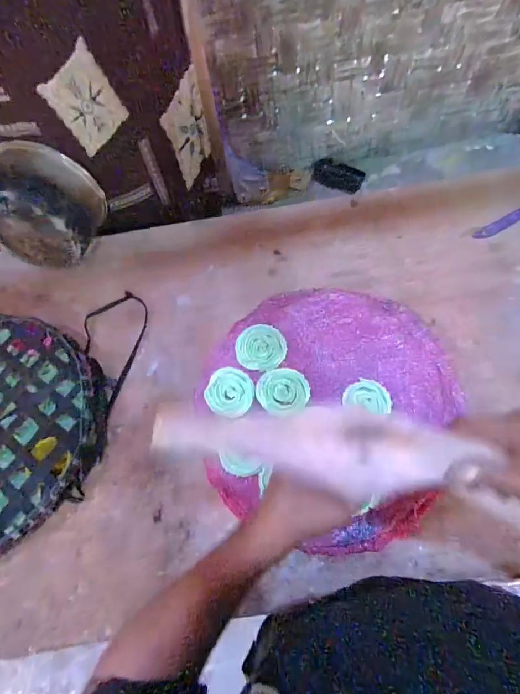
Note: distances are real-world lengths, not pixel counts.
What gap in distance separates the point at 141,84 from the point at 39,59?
131 millimetres

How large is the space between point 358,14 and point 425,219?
0.359 metres

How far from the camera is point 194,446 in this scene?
1.726 ft

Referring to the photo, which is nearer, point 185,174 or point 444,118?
point 185,174

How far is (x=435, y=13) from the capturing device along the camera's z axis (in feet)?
2.091

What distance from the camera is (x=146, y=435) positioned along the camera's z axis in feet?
1.773

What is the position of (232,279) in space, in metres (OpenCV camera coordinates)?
(-0.049, -0.119, 0.651)

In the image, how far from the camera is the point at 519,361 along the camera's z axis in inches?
21.96

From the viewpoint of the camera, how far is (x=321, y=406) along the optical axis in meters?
0.537

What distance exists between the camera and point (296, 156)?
830mm

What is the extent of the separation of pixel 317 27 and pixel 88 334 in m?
0.651

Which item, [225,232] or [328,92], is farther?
[328,92]

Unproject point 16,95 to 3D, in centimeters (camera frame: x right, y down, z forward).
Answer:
(-34.4, -35.5, 52.6)

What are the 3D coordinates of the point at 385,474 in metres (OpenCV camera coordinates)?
(0.088, 0.089, 0.260)

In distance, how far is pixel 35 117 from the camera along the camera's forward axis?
56.0 cm

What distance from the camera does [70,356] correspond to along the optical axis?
58.0 cm

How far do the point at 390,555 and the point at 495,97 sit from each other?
36.06 inches

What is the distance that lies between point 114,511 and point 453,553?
43.7 centimetres

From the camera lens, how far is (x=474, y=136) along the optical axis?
847mm

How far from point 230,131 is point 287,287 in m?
0.353

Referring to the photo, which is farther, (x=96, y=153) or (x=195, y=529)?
(x=96, y=153)

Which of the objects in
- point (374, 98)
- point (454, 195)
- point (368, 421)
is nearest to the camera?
point (368, 421)

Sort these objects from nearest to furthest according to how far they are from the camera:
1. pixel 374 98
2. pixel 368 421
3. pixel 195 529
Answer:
pixel 368 421 → pixel 195 529 → pixel 374 98
